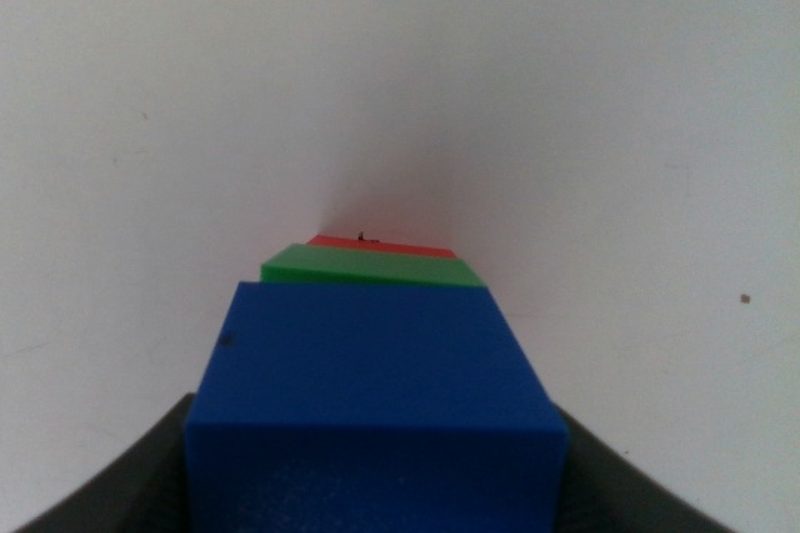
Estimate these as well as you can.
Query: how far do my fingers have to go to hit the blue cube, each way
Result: Right: 0.1 cm, up: 1.3 cm and forward: 0.4 cm
